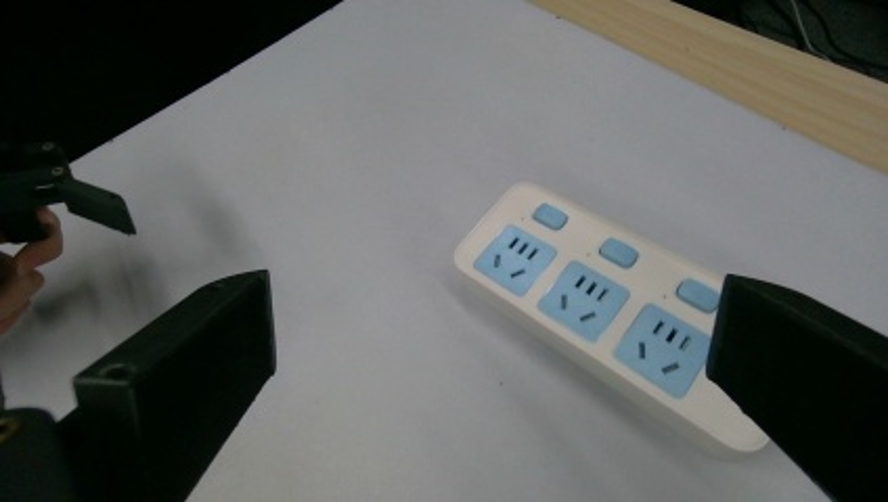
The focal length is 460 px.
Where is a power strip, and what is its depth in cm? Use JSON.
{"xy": [602, 300], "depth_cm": 22.5}
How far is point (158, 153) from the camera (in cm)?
40.9
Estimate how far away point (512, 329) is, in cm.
25.7
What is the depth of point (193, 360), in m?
0.064
